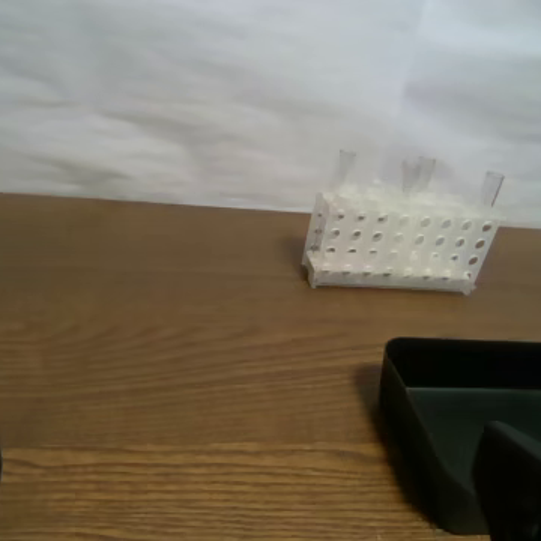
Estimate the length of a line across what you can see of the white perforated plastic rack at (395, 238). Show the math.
True span ≈ 18.1 cm
Opposite edges: (312, 219), (496, 228)
Span in the image = √((496 - 312)² + (228 - 219)²) = 184 px
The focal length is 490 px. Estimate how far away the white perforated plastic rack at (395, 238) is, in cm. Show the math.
Distance from the camera = focal length × true span / span in the image = 490 × 18.1 / 184 = 48.2 cm
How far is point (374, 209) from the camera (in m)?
0.45
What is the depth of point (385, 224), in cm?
45.6
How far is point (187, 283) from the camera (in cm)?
47.1
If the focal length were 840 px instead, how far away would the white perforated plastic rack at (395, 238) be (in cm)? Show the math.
Distance from the camera = focal length × true span / span in the image = 840 × 18.1 / 184 = 82.6 cm
